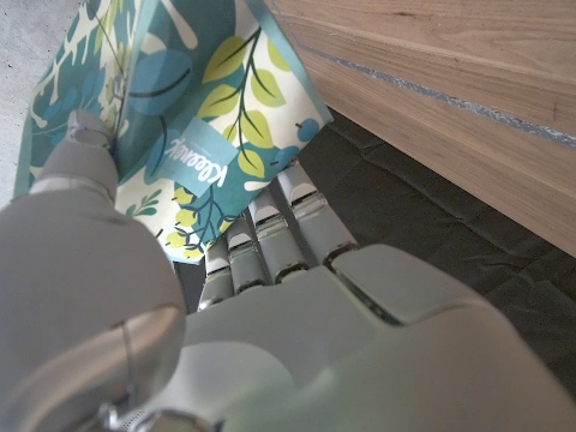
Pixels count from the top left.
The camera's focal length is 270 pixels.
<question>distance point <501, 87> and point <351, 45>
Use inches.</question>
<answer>9.9 inches</answer>
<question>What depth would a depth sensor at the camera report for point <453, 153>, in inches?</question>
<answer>20.4 inches</answer>
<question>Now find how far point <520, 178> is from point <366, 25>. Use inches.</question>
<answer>11.3 inches</answer>
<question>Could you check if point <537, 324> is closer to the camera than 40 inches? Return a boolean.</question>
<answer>True</answer>
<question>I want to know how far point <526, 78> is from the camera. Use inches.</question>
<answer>11.5 inches</answer>
